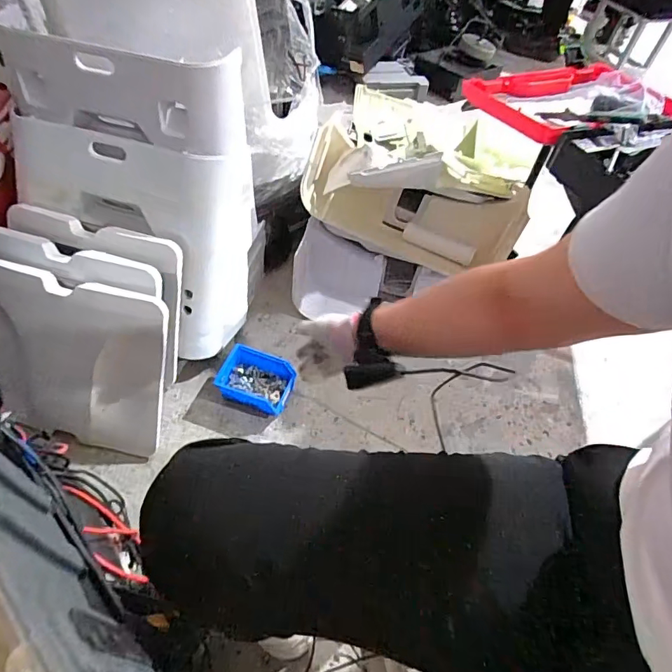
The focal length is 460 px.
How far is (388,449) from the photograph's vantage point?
37.21 inches

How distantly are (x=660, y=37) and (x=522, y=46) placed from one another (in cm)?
58.6

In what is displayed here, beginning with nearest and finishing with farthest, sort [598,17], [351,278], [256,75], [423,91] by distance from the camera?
[256,75] < [351,278] < [423,91] < [598,17]

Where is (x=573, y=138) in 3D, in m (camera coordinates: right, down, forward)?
(0.384, -0.323, 0.738)

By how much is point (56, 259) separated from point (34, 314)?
10.1 cm

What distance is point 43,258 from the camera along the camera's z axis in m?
0.780

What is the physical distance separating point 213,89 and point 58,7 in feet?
1.372

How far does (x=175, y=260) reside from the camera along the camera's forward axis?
2.716 ft

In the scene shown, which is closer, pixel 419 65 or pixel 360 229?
pixel 360 229

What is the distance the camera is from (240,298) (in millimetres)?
1008

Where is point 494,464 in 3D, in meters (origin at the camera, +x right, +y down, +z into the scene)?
(0.148, 0.119, 0.443)

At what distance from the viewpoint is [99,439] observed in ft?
2.843

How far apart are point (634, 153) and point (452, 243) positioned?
376 mm

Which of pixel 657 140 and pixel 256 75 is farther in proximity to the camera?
pixel 256 75

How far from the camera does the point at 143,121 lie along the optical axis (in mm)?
770

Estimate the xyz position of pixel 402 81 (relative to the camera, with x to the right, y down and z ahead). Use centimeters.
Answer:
(26.0, -101.2, 178.1)

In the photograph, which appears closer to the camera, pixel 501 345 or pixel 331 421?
pixel 501 345

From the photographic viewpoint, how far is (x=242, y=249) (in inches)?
38.50

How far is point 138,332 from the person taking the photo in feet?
2.527

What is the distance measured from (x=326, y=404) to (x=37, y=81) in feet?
2.601

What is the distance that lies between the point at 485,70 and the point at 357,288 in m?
1.354

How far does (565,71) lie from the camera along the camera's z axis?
94.4 centimetres

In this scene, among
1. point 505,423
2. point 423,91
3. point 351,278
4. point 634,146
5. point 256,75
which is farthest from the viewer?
point 423,91
